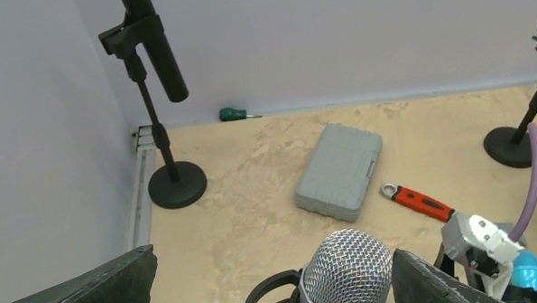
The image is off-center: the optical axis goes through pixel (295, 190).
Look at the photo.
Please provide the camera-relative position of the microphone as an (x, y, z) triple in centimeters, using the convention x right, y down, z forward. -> (2.5, 4.5, 19.1)
